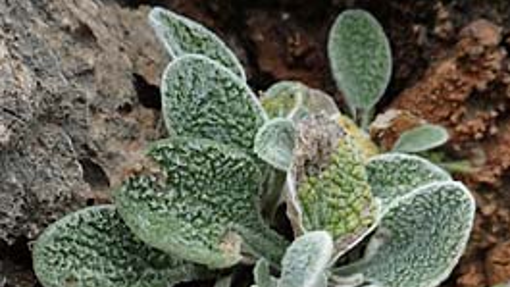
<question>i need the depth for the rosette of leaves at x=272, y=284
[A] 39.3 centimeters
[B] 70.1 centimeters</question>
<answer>[A]</answer>
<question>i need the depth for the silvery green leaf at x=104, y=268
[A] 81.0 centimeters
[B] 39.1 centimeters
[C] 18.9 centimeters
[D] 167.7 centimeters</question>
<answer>[B]</answer>
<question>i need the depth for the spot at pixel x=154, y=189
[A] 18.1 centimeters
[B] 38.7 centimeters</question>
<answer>[B]</answer>
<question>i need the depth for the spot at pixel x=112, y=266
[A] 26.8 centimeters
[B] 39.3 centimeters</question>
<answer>[B]</answer>
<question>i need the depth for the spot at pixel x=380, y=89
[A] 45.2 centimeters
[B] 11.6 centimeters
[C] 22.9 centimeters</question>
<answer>[A]</answer>
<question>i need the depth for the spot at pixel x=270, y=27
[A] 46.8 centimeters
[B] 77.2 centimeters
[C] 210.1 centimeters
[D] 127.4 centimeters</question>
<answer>[A]</answer>
